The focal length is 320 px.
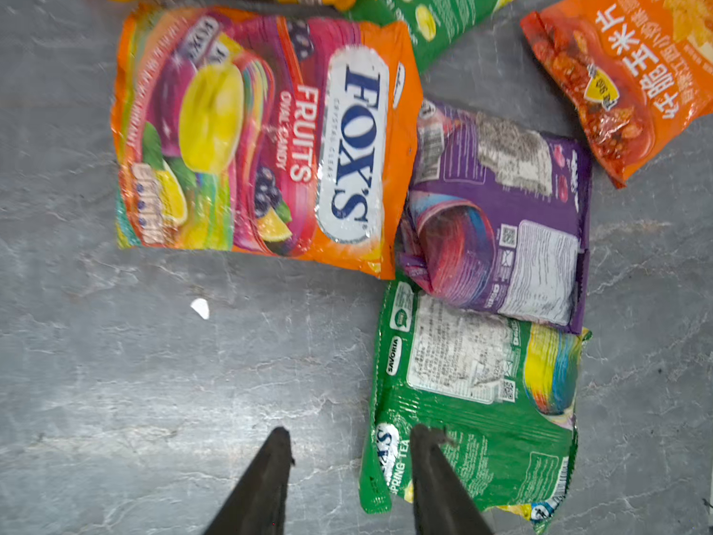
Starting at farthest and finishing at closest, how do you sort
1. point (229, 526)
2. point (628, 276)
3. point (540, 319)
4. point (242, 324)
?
point (628, 276) → point (540, 319) → point (242, 324) → point (229, 526)

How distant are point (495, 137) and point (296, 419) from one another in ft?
0.67

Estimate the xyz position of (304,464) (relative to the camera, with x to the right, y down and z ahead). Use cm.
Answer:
(-3.3, 11.7, 20.8)

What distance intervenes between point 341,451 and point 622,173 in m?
0.27

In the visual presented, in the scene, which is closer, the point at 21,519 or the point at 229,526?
the point at 229,526

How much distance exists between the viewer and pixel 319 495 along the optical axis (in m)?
0.21

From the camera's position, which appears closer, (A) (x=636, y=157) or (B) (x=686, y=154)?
(A) (x=636, y=157)

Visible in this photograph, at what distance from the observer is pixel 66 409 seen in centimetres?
17.6

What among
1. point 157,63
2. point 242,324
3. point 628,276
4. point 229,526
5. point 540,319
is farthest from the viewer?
point 628,276

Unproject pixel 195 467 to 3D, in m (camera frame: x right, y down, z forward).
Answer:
(-0.095, 0.111, 0.192)

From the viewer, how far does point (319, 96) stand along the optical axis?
164 mm

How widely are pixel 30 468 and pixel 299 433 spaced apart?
0.14 m

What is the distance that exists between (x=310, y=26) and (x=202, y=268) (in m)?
0.14

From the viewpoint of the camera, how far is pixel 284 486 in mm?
82

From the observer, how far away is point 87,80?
0.18m

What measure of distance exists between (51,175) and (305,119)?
14.4cm

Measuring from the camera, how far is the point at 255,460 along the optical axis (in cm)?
7.9

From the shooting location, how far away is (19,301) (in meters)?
0.17

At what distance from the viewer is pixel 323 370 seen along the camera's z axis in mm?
211

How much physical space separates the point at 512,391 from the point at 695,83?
0.798ft

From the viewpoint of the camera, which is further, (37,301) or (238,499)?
(37,301)

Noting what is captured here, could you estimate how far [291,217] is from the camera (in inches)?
6.60

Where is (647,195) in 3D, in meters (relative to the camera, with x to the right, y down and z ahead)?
(0.237, -0.055, 0.270)
